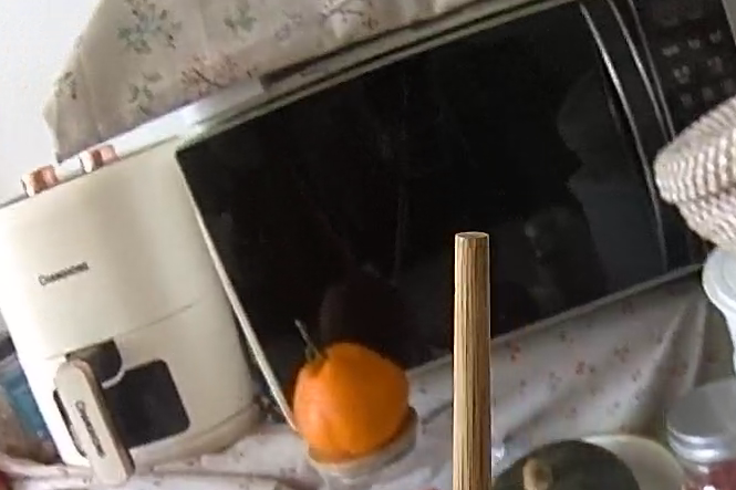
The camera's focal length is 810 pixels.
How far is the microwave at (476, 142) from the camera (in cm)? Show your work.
Physical size ≈ 25.8 cm
Edge pixels: (434, 24), (540, 322)
Apparent size = sqrt((540 - 434)^2 + (322 - 24)^2) = 316 px
Distance from the camera = focal length * physical size / apparent size = 810 * 25.8 / 316 = 66.1 cm
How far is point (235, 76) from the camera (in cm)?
54.1
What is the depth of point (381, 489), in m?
0.57
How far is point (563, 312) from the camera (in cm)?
67.4
